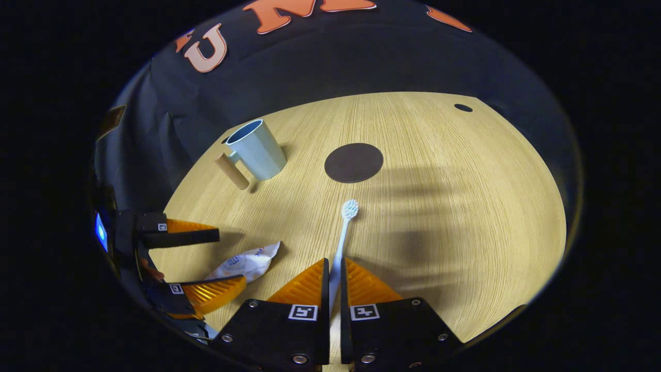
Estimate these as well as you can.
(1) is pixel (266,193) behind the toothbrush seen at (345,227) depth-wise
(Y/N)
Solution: Y
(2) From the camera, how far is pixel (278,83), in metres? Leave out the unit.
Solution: 0.424
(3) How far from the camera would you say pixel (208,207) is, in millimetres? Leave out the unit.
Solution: 273
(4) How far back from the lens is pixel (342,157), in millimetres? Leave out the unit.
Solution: 246
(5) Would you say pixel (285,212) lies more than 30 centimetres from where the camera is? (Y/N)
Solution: N
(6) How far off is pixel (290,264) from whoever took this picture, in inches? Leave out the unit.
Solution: 6.3
